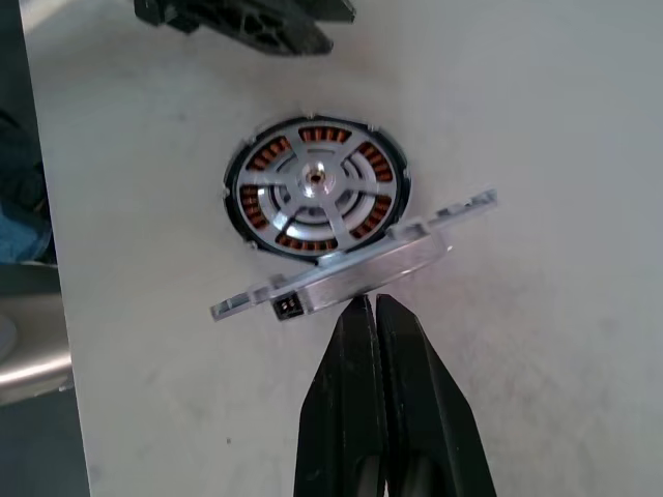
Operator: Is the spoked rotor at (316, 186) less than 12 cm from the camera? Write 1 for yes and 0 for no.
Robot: 0
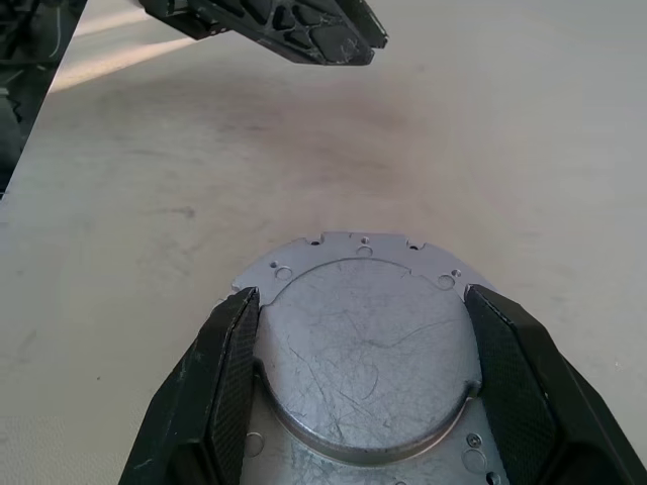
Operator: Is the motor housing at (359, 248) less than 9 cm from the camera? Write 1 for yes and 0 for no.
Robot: 0
